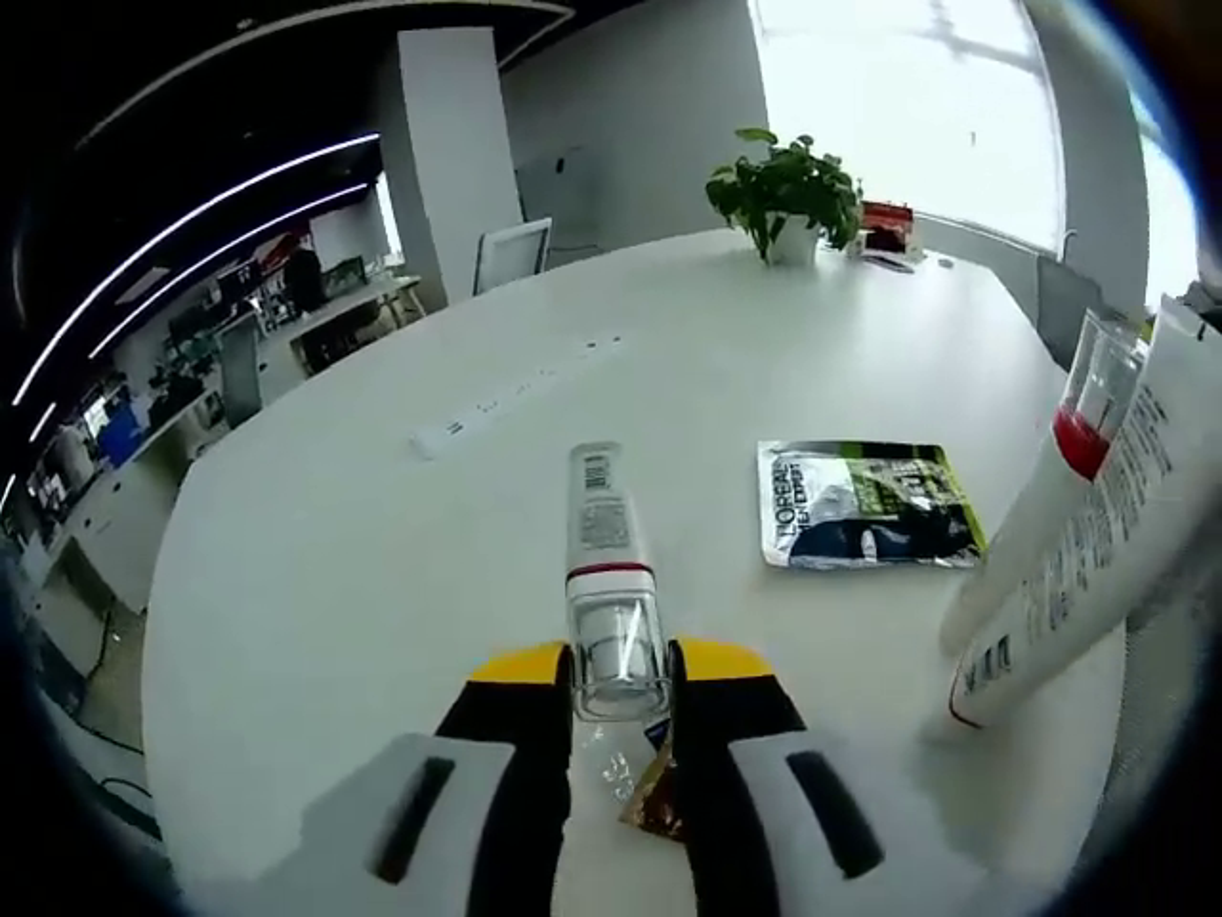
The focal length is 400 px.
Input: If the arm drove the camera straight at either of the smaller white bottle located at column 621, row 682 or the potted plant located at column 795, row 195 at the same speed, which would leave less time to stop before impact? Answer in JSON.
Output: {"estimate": "the smaller white bottle"}
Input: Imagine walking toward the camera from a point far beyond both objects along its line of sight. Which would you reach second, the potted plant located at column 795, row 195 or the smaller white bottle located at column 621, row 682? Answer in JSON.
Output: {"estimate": "the smaller white bottle"}
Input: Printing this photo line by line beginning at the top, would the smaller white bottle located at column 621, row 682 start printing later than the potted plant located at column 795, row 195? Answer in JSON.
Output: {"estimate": "yes"}
